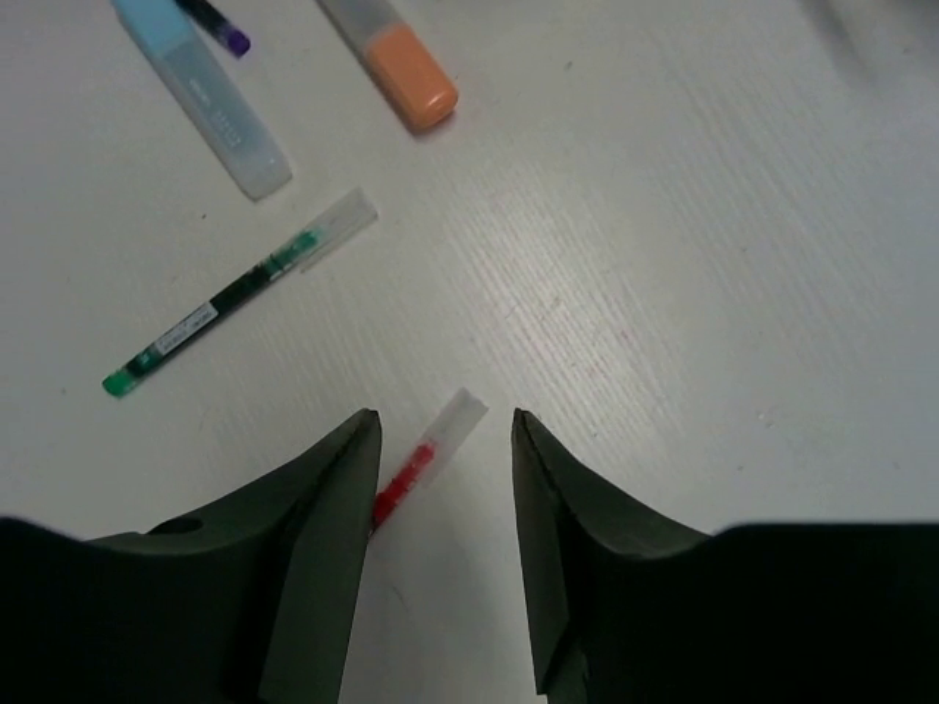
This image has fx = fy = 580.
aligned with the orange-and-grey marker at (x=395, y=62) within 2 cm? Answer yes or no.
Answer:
no
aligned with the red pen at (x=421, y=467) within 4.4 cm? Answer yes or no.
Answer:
no
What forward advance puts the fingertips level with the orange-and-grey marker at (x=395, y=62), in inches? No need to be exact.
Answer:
7 in
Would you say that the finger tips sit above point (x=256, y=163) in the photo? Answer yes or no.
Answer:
no
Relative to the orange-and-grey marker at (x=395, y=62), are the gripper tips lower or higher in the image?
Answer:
lower
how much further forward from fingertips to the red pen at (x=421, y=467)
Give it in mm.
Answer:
40 mm
